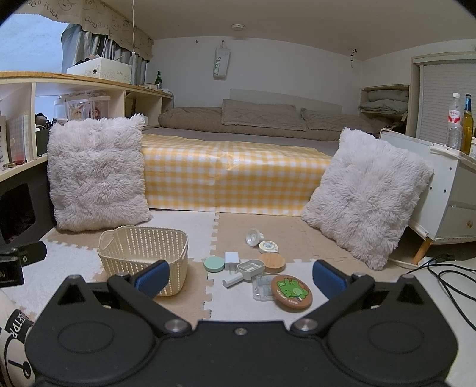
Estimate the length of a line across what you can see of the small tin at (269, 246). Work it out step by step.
Physical span ≈ 5.4 cm
Edge pixels: (258, 247), (277, 246)
Span in pixels = √((277 - 258)² + (247 - 246)²) = 19 px
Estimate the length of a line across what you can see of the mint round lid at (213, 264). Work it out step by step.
Physical span ≈ 5.2 cm
Edge pixels: (203, 264), (225, 264)
Span in pixels = 225 - 203 = 22 px
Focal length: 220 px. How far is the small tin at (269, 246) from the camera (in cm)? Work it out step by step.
Depth = focal length × physical span / span in pixels = 220 × 5.4 / 19 = 62.5 cm
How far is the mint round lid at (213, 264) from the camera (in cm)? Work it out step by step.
Depth = focal length × physical span / span in pixels = 220 × 5.2 / 22 = 52.0 cm
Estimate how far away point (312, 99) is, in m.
2.01
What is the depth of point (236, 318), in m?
0.39
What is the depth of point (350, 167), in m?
0.62
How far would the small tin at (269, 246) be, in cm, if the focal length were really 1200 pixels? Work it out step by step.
Depth = focal length × physical span / span in pixels = 1200 × 5.4 / 19 = 341.1 cm
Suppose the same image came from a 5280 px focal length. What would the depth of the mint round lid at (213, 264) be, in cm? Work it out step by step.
Depth = focal length × physical span / span in pixels = 5280 × 5.2 / 22 = 1248.0 cm
